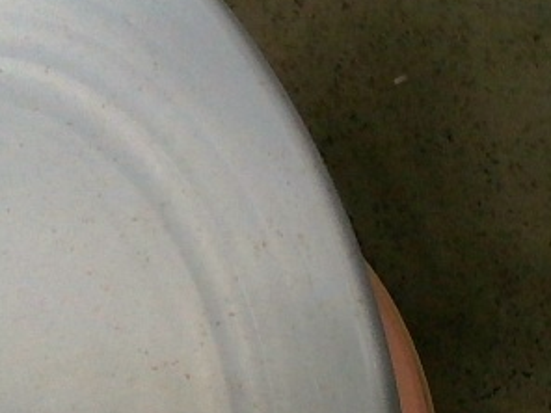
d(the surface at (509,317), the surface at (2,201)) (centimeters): 15.1
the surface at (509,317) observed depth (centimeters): 22.4
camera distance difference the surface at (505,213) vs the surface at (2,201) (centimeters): 8.9
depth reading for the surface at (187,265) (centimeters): 12.9
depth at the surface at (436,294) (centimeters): 23.5
